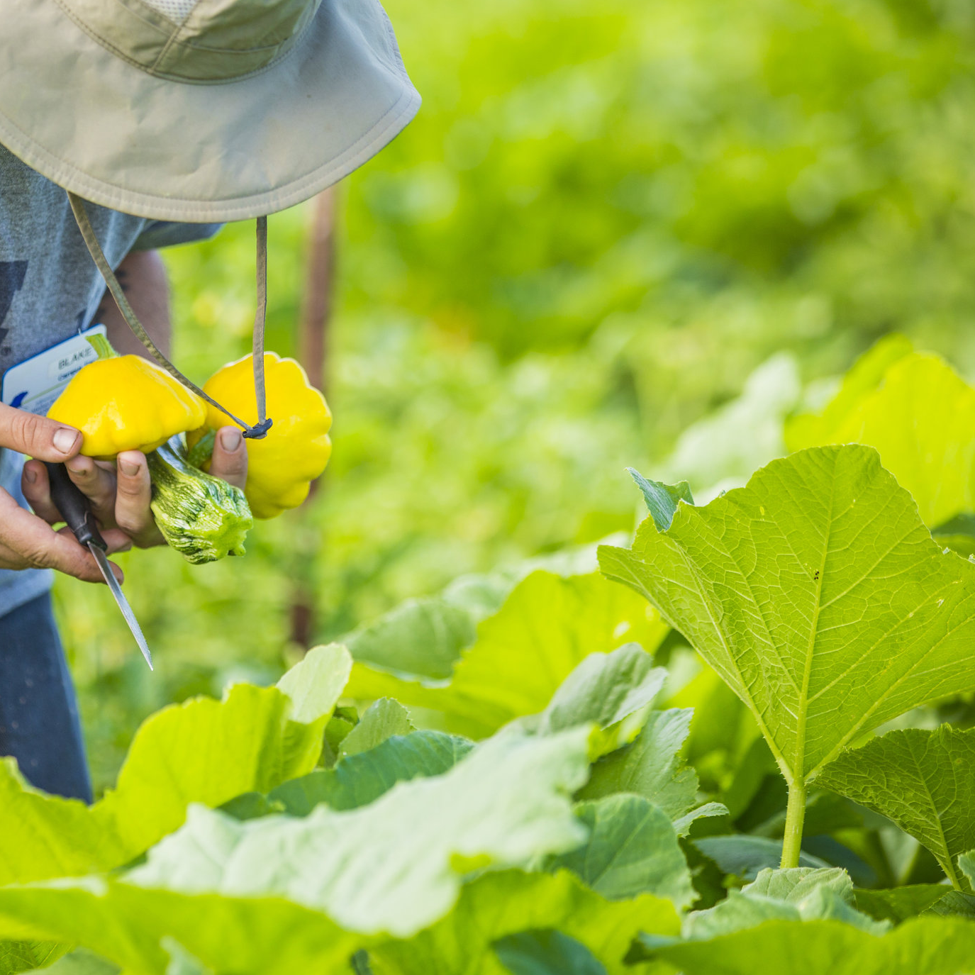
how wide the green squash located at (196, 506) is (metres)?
About 0.05 m

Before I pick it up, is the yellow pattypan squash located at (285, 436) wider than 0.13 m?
No

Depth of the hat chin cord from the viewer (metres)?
About 1.34 m

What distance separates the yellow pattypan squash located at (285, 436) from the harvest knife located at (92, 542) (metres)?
About 0.14 m

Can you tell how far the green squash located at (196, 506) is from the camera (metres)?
About 1.40 m

